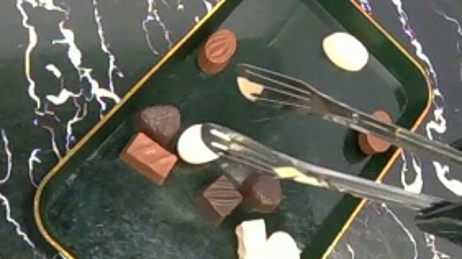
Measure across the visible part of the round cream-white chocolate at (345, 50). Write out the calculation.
Actual size ≈ 3.8 cm
Edges: (330, 35), (362, 68)
Size in the image = √((362 − 330)² + (68 − 35)²) = 46 px
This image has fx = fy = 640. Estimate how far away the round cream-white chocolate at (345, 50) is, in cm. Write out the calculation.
Depth = focal length × actual size ÷ size in the image = 640 × 3.8 ÷ 46 = 52.9 cm
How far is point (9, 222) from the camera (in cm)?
41.7
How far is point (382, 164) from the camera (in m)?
0.501
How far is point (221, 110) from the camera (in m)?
0.483
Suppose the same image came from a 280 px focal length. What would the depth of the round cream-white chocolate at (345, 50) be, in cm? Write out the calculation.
Depth = focal length × actual size ÷ size in the image = 280 × 3.8 ÷ 46 = 23.1 cm
